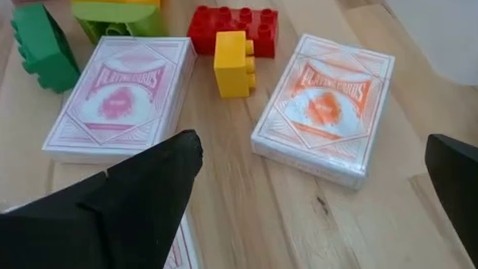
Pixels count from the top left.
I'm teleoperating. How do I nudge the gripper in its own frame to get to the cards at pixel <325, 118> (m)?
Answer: 0.014 metres to the right / 0.027 metres down / 0.078 metres forward
